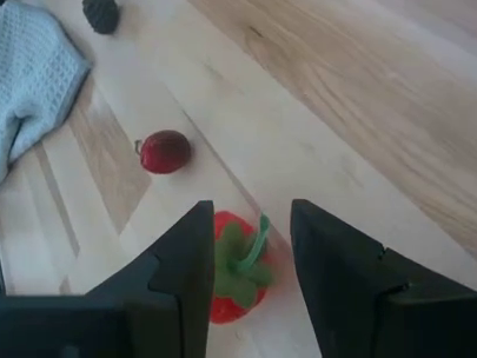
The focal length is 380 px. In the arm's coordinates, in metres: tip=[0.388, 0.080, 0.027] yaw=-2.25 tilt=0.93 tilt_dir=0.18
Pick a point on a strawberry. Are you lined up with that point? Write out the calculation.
Strawberry: at (233, 270)
Spot straight below the gripper: (326, 216)
Offset right in the image ≈ -0.020 m
Offset up in the image ≈ -0.018 m
Image right, in the arm's axes = (cos(yaw), sin(yaw)) = (cos(-2.25), sin(-2.25)) = (-0.628, -0.778)
Image up, in the arm's axes = (-sin(yaw), cos(yaw)) = (0.778, -0.628)
Move = offset right * image right + offset up * image up = -0.020 * (-0.628, -0.778) + (-0.018) * (0.778, -0.628) = (-0.001, 0.027) m
Target = tip + move = (0.388, 0.080) + (-0.001, 0.027) = (0.387, 0.107) m
Length of the move = sqrt((-0.001)^2 + 0.027^2) = 0.027 m
Lined up (within 0.02 m)? 0.027 >= 0.02, so no
